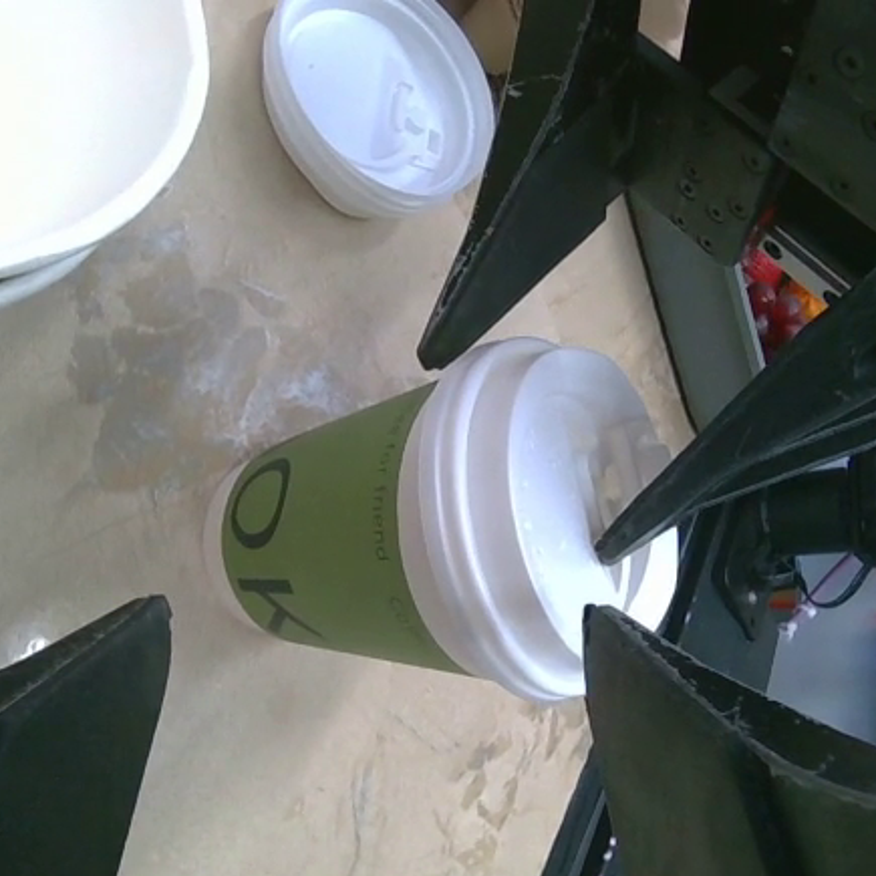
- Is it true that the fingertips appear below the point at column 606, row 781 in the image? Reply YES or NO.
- NO
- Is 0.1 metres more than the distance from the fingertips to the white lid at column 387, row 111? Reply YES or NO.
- NO
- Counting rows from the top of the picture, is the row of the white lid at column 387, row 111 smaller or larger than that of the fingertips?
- smaller
